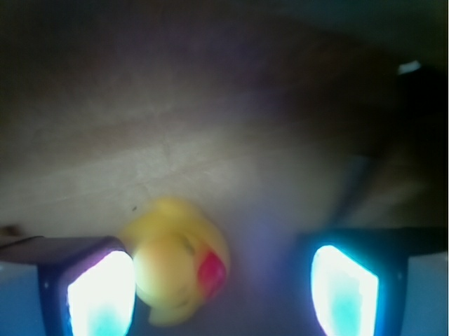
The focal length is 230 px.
To fit around the yellow duck, the fingers should spread 34 millimeters.
In camera coordinates, the yellow duck has a depth of 78 millimeters.
